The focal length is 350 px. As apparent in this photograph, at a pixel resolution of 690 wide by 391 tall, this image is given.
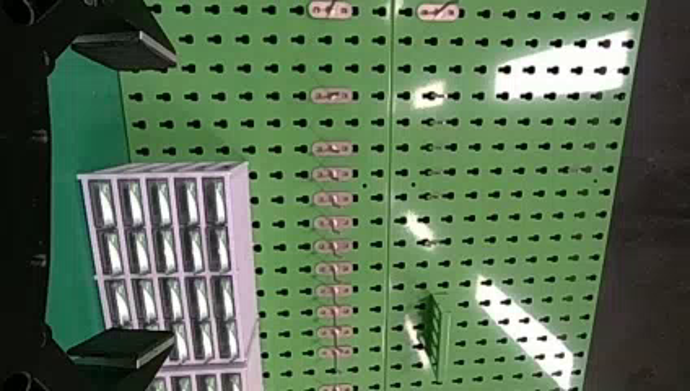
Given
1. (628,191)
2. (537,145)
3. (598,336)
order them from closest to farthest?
(537,145) < (628,191) < (598,336)

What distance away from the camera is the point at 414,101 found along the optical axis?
2.221 ft

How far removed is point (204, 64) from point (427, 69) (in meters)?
0.421

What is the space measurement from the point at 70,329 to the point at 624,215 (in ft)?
3.713

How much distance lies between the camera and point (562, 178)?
73.5 cm

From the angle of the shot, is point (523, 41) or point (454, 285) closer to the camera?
point (523, 41)

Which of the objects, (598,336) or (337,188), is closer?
(337,188)

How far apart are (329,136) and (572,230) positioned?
0.566 meters

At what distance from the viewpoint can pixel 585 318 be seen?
2.705 feet

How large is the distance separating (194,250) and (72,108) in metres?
0.271

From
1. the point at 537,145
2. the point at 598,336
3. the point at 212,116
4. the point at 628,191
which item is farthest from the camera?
the point at 598,336

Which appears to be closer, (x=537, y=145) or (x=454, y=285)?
(x=537, y=145)

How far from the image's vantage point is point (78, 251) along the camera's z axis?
20.36 inches

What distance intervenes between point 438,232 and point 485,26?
1.338 feet

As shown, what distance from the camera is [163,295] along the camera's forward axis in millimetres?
565

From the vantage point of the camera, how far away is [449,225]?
2.420ft

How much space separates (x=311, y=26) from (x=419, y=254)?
495 millimetres

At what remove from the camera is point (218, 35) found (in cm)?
63.0

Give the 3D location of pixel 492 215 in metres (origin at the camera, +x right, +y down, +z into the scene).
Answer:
(0.318, 0.039, 0.753)

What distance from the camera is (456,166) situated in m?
0.711

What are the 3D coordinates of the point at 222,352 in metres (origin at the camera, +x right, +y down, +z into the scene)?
(-0.208, 0.263, 0.594)

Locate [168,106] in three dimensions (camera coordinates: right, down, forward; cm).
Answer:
(-32.4, -16.8, 64.4)

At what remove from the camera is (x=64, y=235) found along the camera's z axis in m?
0.489
